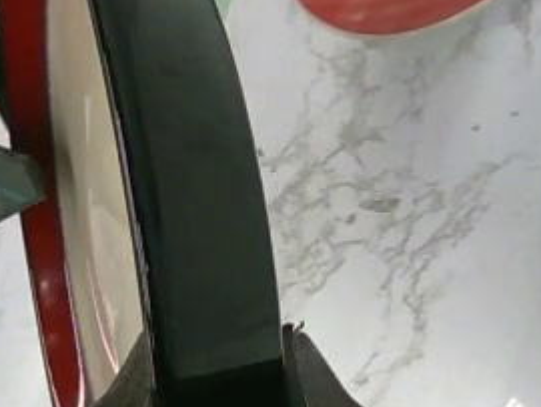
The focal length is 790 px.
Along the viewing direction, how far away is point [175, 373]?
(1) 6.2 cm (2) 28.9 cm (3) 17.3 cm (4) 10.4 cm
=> 4
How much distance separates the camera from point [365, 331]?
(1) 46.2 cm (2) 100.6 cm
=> 1
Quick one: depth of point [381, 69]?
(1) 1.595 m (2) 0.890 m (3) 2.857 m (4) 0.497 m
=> 4
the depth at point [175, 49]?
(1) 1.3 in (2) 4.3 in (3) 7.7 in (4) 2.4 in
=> 2
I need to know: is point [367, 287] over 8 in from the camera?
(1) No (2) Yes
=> 2
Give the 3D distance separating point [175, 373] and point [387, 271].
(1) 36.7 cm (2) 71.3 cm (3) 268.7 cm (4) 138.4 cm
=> 1
